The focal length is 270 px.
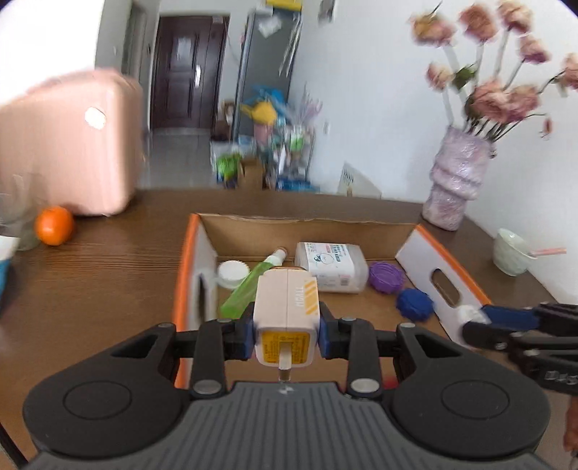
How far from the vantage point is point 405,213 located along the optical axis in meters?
0.60

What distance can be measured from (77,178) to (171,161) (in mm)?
2875

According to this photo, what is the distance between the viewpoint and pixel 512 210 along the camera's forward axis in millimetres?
535

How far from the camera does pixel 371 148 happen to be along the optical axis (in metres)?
1.25

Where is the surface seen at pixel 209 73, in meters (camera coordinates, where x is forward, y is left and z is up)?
(3.625, 1.272, 2.719)

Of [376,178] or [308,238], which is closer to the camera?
[308,238]

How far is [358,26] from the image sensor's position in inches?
47.57

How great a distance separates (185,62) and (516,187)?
4.58 meters

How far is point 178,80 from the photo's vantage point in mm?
3557

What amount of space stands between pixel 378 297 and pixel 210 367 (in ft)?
0.99

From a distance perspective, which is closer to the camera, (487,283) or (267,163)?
(487,283)

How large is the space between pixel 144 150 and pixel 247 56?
1809 mm

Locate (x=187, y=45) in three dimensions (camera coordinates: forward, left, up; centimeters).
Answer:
(324.6, 159.9, 312.4)

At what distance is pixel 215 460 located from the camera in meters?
0.04

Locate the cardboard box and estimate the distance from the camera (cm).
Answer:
[307,222], 34.3 cm

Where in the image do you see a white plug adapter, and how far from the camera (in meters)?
[285,310], 0.124 meters

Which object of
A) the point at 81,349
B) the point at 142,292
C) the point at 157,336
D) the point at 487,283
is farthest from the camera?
the point at 487,283

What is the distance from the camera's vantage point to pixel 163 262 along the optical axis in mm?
327

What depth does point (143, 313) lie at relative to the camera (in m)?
0.25
